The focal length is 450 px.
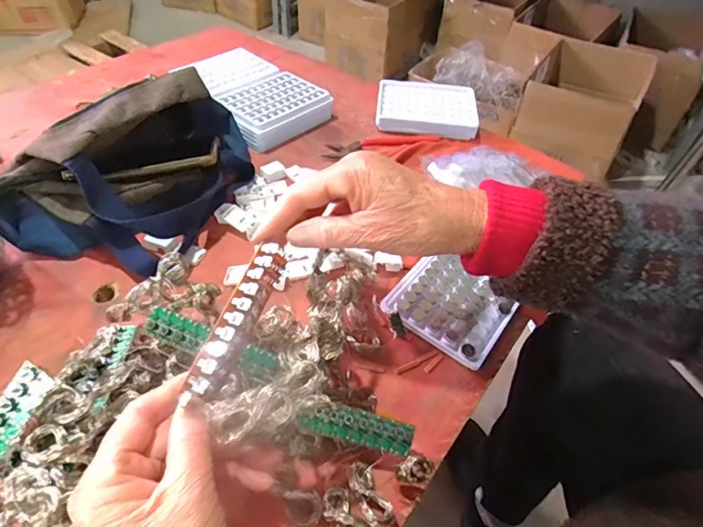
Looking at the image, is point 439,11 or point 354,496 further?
point 439,11

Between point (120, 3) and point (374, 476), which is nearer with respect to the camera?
point (374, 476)

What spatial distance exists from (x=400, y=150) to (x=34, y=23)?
2.235 meters

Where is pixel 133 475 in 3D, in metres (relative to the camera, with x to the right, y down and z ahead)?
(-0.101, 0.098, 0.207)

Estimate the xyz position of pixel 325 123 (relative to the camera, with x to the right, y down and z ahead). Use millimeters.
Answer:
(-35, -187, 601)

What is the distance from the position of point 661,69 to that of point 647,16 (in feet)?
1.380

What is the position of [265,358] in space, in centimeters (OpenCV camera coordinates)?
(-6.0, 6.6, 31.4)

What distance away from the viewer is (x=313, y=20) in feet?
6.596

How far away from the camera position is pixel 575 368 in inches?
19.16

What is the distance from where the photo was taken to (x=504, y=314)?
38.6 centimetres

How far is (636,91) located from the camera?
1.357 metres

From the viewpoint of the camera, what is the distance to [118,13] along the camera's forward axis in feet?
7.232

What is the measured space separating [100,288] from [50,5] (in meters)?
2.202

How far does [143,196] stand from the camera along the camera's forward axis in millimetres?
423

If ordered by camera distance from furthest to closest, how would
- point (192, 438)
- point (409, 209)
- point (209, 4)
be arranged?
1. point (209, 4)
2. point (409, 209)
3. point (192, 438)

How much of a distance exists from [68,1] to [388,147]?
2.221 meters

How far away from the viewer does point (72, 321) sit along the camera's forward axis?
369 millimetres

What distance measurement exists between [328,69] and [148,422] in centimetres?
62.6

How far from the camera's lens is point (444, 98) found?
619 millimetres

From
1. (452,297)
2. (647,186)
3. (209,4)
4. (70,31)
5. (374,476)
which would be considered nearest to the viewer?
(374,476)

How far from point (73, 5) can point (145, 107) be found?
223.1cm

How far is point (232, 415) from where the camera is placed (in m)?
0.233

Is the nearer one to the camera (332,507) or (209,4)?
(332,507)
